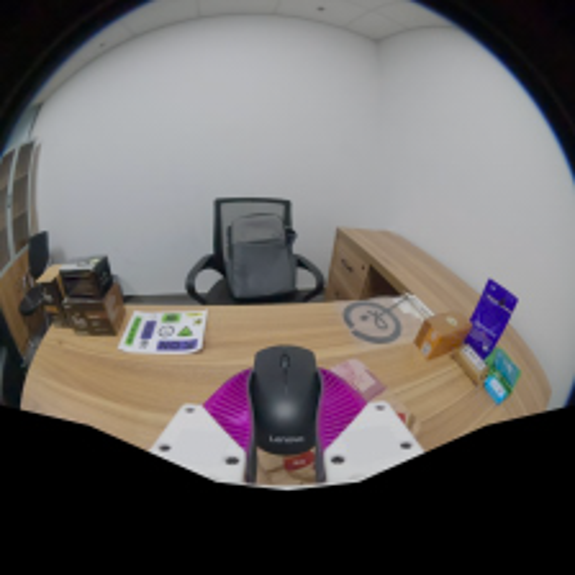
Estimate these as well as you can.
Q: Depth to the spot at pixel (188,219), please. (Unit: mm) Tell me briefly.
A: Seen from the camera, the spot at pixel (188,219) lies at a depth of 1427 mm.
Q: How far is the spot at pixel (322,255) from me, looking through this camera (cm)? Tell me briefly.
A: The z-distance from the camera to the spot at pixel (322,255) is 176.9 cm.
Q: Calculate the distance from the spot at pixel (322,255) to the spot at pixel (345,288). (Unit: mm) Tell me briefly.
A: From the spot at pixel (322,255) to the spot at pixel (345,288) it is 613 mm.
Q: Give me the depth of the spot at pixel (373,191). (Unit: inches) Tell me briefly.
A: The spot at pixel (373,191) has a depth from the camera of 61.7 in.
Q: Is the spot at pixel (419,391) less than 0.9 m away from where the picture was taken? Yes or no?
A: yes
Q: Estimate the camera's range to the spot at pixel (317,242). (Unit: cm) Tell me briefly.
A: The spot at pixel (317,242) is at a depth of 170.3 cm.
